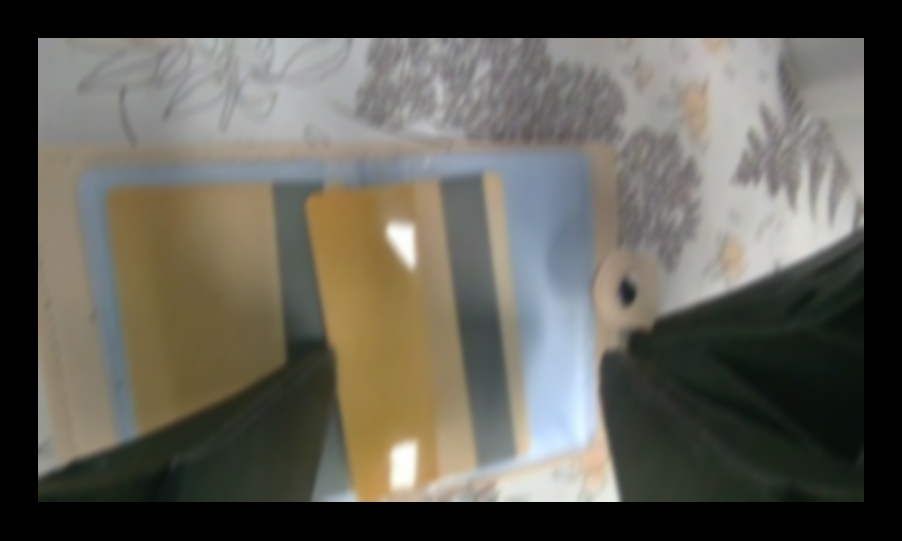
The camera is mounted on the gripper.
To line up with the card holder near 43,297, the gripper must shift left.
